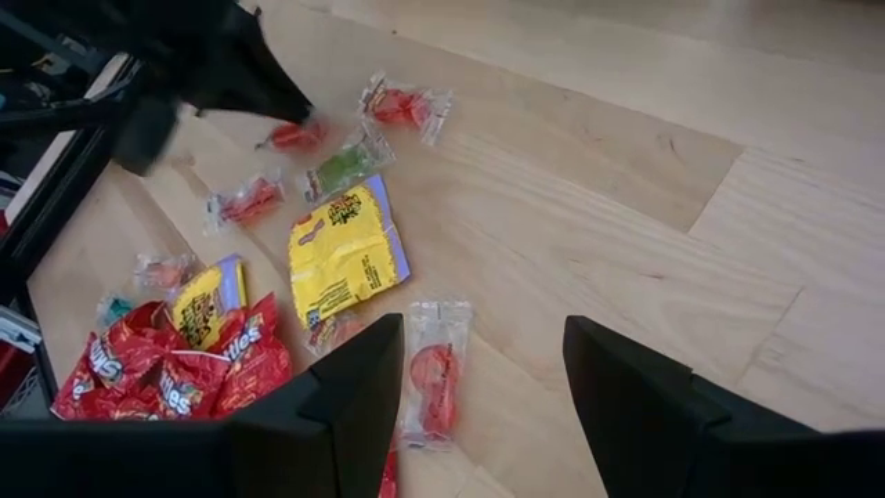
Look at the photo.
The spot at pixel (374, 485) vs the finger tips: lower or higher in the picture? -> lower
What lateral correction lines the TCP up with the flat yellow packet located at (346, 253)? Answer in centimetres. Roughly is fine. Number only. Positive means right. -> -7
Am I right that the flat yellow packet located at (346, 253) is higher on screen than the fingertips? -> yes
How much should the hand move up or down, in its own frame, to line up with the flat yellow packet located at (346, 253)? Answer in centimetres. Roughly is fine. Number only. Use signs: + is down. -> 4
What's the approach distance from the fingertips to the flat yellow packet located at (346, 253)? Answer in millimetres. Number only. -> 160
